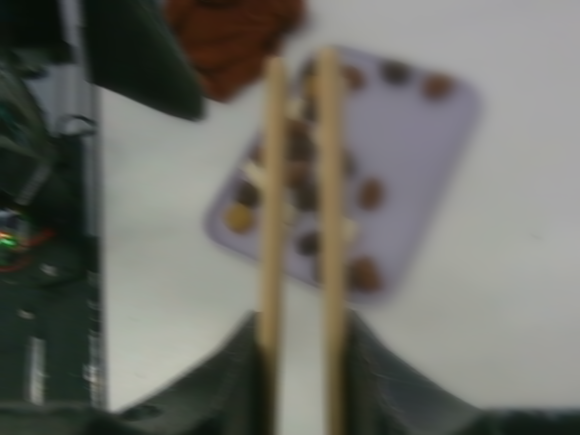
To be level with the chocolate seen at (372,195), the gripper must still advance thirty centimetres.
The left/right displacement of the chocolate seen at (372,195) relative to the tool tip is seven centimetres right.
